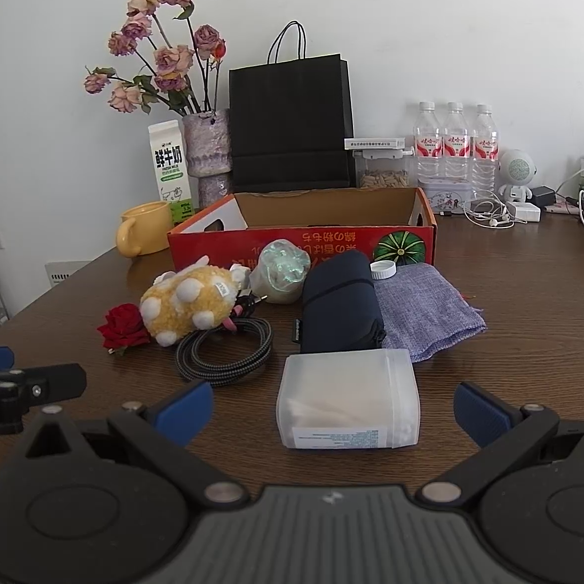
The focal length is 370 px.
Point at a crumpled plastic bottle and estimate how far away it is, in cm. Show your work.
Position in the image: (282, 275)
Edges: (267, 302), (293, 244)
Size in the image = sqrt((293 - 267)^2 + (302 - 244)^2) = 64 px
Physical size: about 6.7 cm
Depth = focal length * physical size / size in the image = 370 * 6.7 / 64 = 38.7 cm
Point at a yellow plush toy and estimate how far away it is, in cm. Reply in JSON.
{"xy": [189, 300], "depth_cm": 29.9}
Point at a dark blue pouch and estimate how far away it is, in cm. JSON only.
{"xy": [339, 310], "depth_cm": 30.4}
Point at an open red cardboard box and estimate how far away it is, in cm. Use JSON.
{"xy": [304, 243], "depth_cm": 41.7}
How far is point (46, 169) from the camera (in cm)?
96.2
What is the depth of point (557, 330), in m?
0.321
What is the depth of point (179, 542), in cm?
4.1
